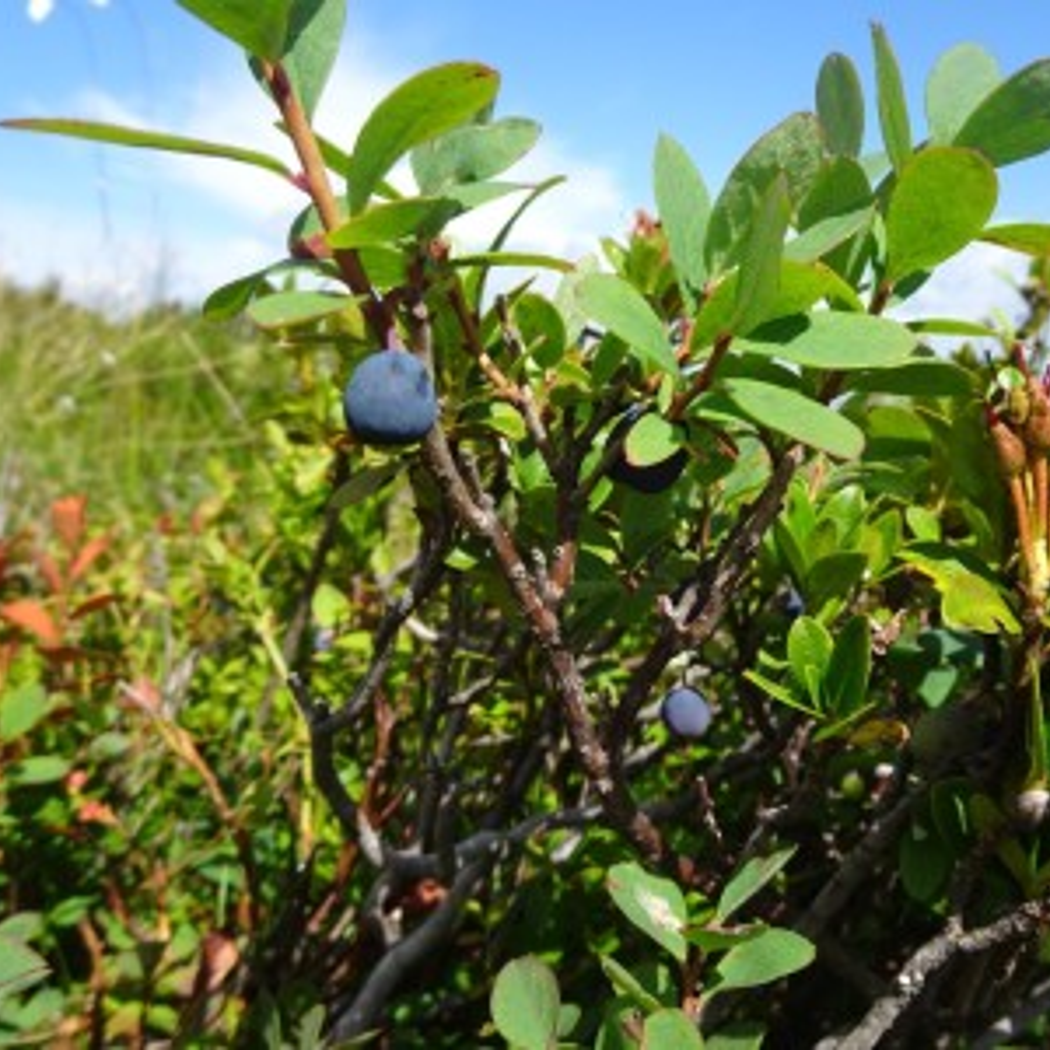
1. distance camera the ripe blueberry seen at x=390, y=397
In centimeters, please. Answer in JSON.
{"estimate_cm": 21.7}
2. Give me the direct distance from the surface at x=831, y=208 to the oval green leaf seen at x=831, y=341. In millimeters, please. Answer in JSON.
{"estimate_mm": 18}
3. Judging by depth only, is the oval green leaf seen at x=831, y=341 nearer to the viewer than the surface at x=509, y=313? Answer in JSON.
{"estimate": true}
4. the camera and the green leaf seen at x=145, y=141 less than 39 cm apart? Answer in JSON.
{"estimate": true}
